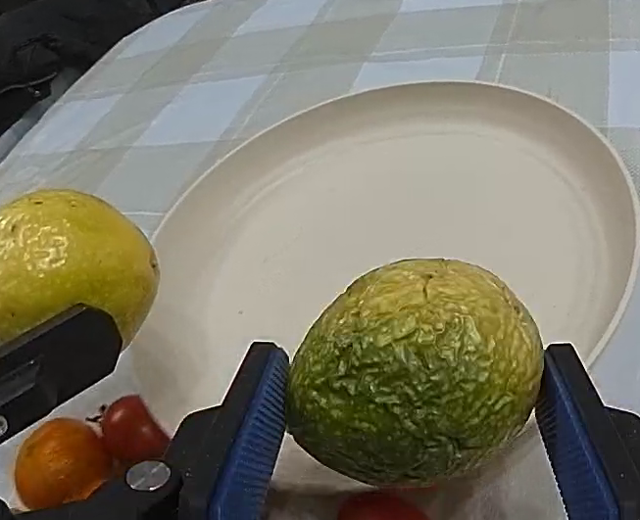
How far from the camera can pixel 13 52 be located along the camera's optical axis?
2.578ft

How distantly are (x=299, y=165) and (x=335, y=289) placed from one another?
7.9 centimetres

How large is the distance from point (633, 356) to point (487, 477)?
0.200ft

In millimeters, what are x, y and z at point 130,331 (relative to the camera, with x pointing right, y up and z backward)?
(-51, -19, -155)

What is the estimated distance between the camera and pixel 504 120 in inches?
9.92

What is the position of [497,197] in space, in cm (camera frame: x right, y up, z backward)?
(7.1, 2.5, -23.4)

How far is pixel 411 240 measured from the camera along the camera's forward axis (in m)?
0.237

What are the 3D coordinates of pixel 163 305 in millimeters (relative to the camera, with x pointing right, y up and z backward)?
(-66, -19, -245)

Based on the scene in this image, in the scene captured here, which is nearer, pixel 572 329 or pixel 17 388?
pixel 17 388

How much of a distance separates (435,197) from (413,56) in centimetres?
14.4

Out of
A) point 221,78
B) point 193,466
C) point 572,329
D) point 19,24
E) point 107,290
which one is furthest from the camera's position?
point 19,24

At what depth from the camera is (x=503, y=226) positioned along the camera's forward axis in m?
0.224

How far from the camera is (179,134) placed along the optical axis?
0.383m

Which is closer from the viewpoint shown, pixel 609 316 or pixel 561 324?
pixel 609 316

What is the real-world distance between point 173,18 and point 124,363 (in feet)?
1.448

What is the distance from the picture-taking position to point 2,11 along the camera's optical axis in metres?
2.347

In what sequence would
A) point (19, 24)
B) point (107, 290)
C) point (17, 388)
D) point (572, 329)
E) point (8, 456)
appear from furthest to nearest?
1. point (19, 24)
2. point (8, 456)
3. point (572, 329)
4. point (107, 290)
5. point (17, 388)

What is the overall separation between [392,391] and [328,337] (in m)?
0.017

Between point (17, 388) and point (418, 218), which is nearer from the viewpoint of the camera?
point (17, 388)

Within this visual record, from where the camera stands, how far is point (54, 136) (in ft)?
1.538

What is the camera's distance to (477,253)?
22.0 cm

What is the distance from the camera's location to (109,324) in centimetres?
14.1

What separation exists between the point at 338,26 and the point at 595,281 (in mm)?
304
